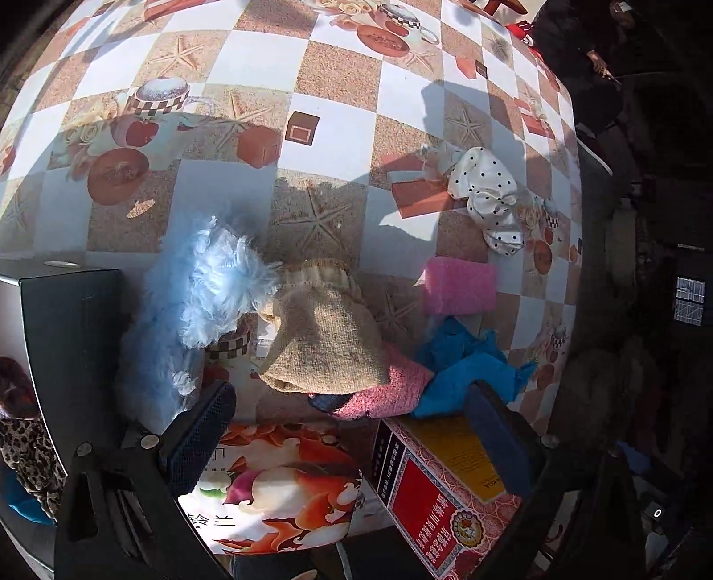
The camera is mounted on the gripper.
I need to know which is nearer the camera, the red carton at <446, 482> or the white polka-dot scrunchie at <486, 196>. It's the red carton.
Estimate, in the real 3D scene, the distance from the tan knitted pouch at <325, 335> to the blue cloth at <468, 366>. 3.8 inches or so.
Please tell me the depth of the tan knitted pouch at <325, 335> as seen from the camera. Around 5.0 inches.
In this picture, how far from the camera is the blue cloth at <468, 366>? Estimated at 6.3 inches.
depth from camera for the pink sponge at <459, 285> It's about 7.9 inches away.
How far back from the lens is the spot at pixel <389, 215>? Estimated at 7.5 inches.
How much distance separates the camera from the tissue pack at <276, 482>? 4.9 inches.
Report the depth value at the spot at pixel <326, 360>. Somewhere near 4.9 inches.
